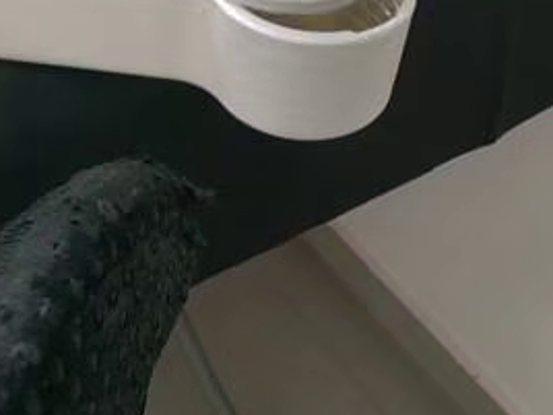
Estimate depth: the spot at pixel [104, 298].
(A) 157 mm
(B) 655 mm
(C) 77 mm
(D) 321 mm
(C)
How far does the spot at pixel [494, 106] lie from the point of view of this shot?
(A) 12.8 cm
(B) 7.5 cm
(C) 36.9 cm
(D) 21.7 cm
(C)
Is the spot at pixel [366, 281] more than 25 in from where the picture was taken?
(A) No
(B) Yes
(B)
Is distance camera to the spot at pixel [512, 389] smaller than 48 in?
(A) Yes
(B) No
(A)
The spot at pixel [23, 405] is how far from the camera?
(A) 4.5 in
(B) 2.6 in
(B)
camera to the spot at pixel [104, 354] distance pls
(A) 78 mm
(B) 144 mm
(A)
